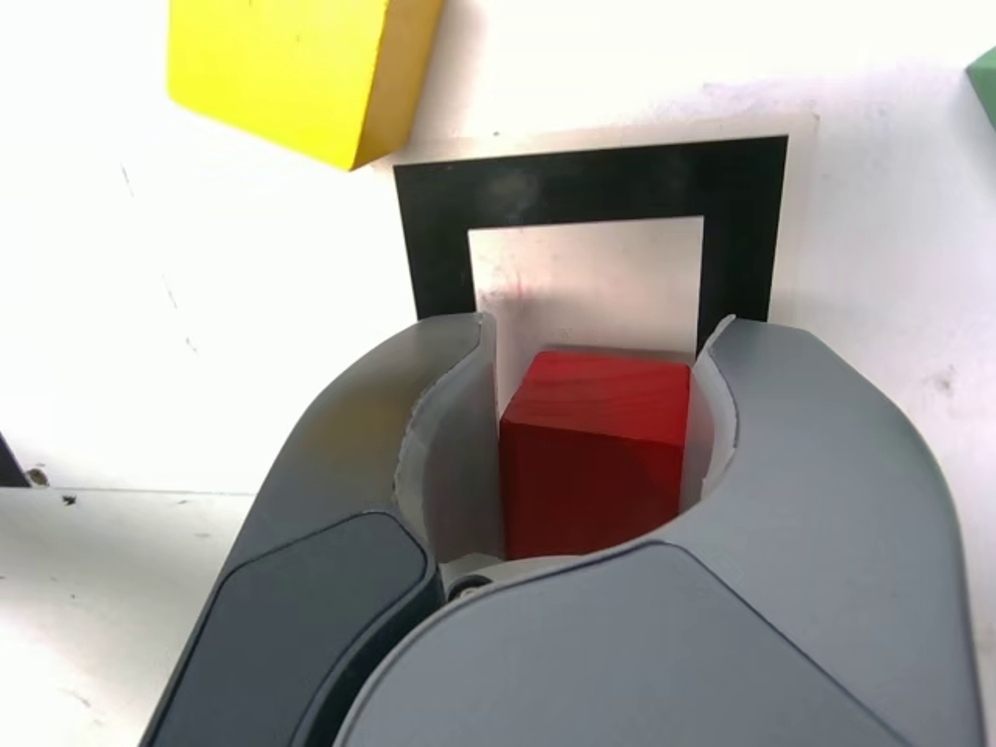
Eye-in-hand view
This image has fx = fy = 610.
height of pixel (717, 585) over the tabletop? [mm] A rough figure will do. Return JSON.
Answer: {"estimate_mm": 115}
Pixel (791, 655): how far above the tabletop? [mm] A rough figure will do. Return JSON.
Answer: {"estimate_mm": 122}
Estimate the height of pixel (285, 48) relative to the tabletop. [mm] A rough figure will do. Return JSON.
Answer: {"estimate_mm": 41}
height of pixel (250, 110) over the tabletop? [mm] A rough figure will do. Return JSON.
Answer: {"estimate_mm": 41}
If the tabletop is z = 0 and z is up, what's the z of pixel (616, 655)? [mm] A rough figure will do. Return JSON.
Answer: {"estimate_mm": 123}
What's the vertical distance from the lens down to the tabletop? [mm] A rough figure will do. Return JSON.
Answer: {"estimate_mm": 160}
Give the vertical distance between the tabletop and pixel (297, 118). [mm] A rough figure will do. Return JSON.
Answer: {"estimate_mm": 41}
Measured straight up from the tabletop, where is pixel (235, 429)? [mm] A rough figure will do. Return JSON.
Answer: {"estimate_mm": 0}
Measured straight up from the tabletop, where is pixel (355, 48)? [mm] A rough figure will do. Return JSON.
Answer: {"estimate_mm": 41}
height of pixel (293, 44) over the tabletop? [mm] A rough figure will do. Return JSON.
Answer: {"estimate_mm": 41}
